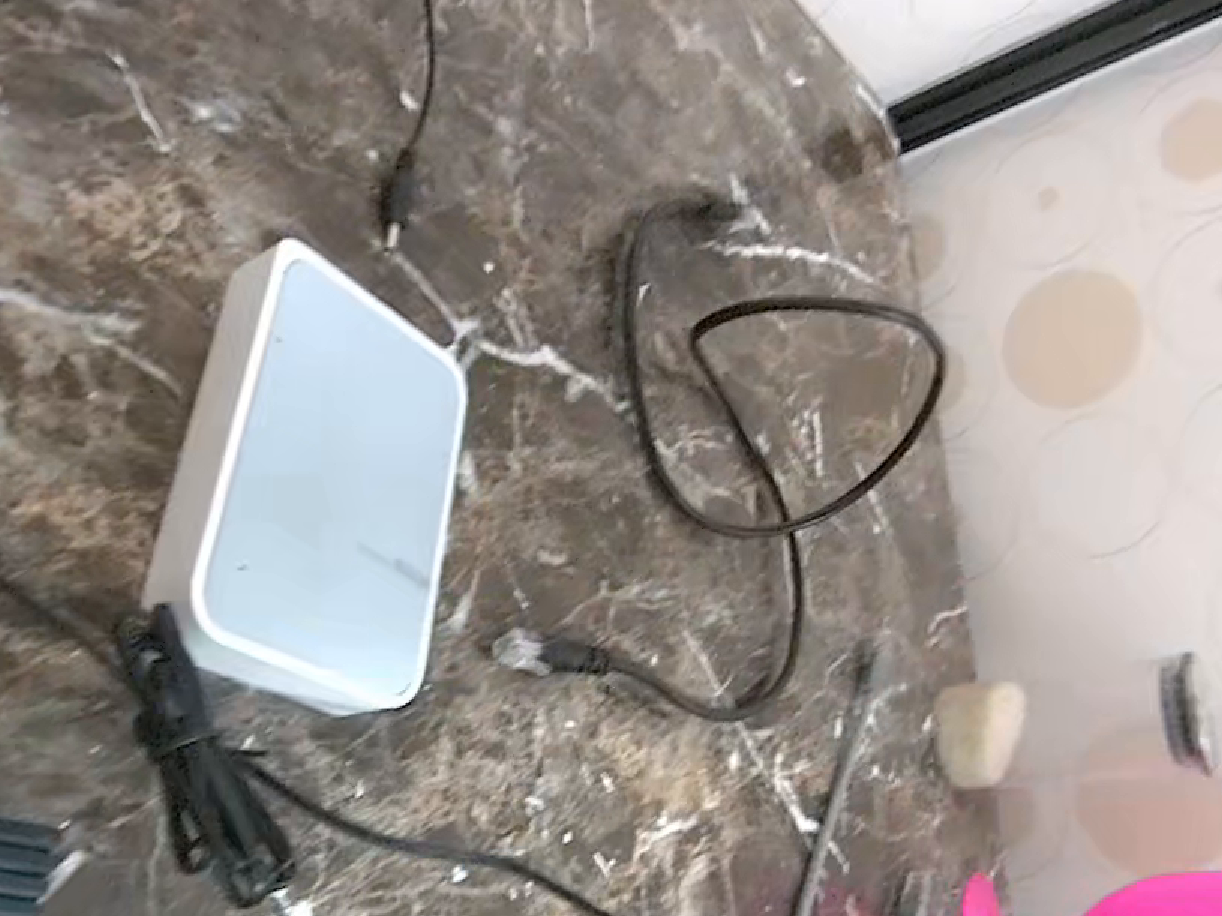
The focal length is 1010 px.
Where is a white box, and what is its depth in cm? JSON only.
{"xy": [302, 535], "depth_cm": 25.0}
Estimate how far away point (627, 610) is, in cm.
39.7
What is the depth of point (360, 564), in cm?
26.4
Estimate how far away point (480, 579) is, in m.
0.332
